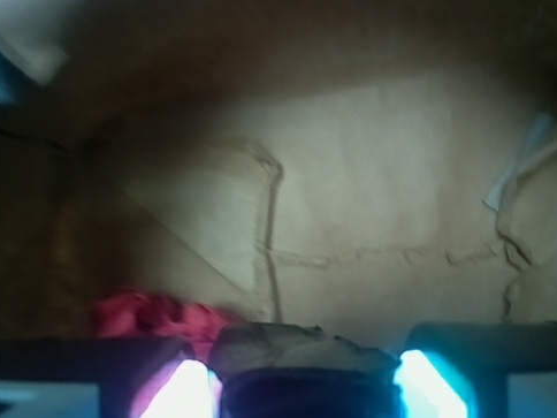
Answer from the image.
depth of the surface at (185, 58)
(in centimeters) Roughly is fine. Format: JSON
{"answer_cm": 15}

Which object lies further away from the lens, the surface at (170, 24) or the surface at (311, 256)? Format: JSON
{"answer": "surface at (311, 256)"}

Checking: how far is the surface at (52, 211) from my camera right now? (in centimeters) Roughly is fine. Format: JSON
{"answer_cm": 17}

